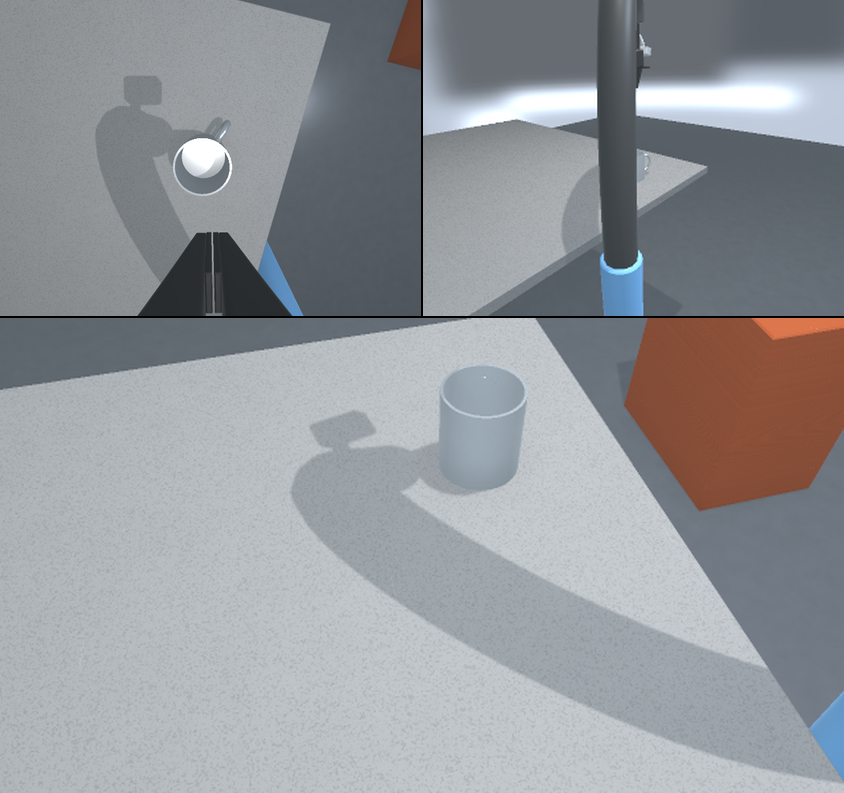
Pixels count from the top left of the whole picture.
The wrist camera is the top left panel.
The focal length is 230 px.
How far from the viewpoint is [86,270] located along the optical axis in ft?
1.52

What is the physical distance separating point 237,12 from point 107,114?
0.29 m

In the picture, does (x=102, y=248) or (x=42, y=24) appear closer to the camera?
(x=42, y=24)

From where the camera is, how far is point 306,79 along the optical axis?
406 millimetres

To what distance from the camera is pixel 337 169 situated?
1405 millimetres

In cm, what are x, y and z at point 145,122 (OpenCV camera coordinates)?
(-11.8, -6.4, 41.5)

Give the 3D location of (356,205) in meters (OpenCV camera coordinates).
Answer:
(0.908, 0.292, 1.445)

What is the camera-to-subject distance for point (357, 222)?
1.47m

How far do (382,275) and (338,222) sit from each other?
0.49m

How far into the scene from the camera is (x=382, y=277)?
5.038 feet

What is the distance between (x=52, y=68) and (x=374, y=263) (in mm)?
1947

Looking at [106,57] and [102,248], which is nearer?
[106,57]

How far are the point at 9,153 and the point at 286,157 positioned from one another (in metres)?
0.51

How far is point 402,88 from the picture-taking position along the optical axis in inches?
52.26

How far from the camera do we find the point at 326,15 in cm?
125.4

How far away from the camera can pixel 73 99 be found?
406mm

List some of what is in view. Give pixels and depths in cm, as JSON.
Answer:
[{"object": "mug", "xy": [203, 163], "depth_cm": 42.5}]
